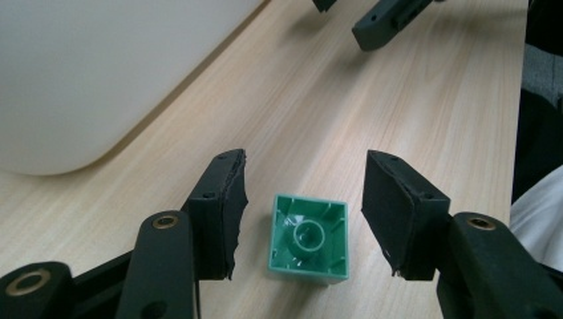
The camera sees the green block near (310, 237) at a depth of 12.2 cm.
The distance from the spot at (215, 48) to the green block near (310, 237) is 13.2 cm.
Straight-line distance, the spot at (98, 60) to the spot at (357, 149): 13.3 cm.
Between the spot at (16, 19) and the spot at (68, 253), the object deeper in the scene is the spot at (68, 253).
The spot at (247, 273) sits 12.9 cm from the camera.
